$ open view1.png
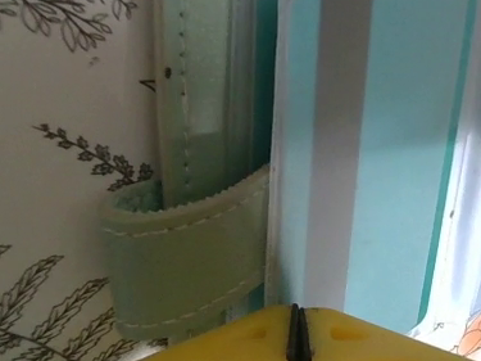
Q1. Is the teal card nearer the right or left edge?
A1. right

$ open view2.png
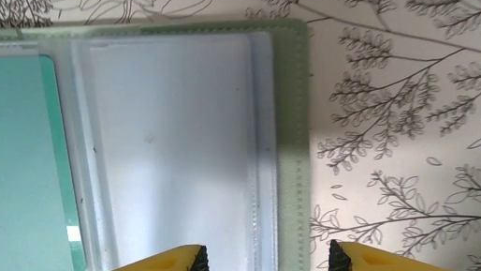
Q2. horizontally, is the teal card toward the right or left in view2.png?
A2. left

